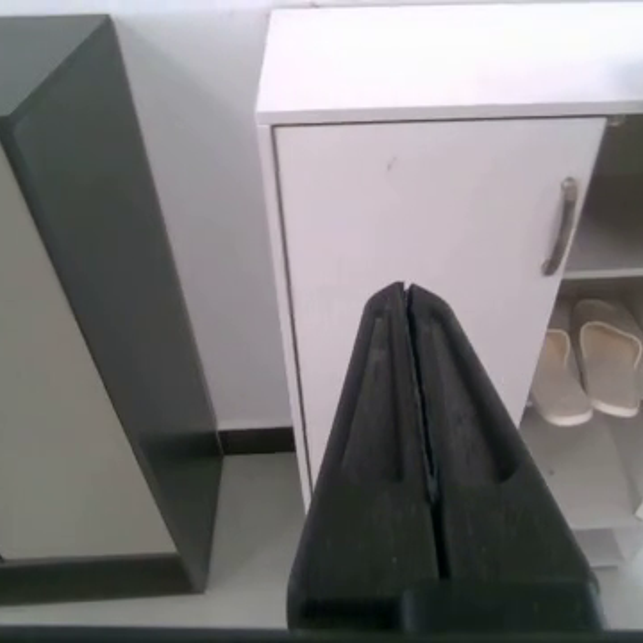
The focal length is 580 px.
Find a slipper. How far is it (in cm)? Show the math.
Position in the image: (601, 320)
Opposite edges: (581, 363), (641, 352)
Apparent size = √((641 - 581)² + (363 - 352)²) = 61 px
True size ≈ 8.2 cm
Depth = focal length · true size / apparent size = 580 · 8.2 / 61 = 78.0 cm
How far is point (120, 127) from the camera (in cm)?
60.6
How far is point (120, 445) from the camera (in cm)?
63.2
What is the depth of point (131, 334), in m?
0.623
